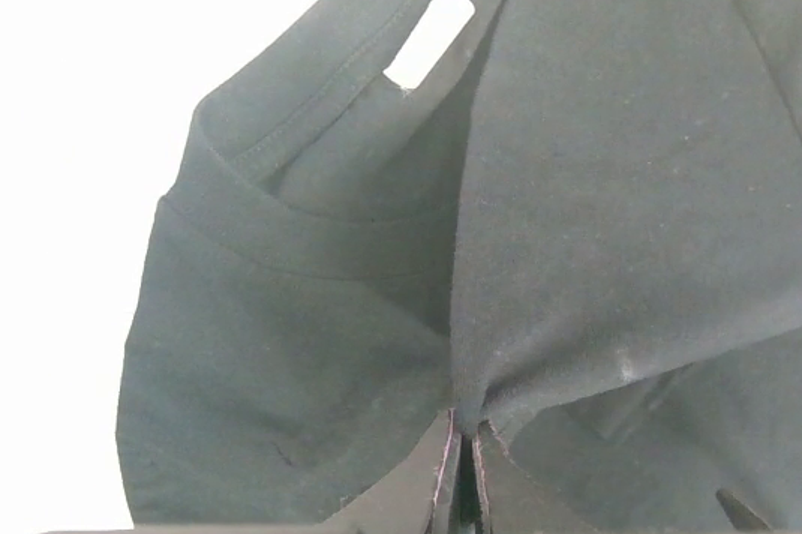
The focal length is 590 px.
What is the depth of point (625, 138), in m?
0.239
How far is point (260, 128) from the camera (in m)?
0.178
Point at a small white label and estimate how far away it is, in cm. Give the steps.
Position in the image: (447, 12)
Edges: (414, 27), (445, 50)
Span in pixels = √((445 - 414)² + (50 - 27)²) = 39 px
Physical span ≈ 1.1 cm
Depth = focal length · physical span / span in pixels = 590 · 1.1 / 39 = 16.6 cm
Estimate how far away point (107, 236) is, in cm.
17.5
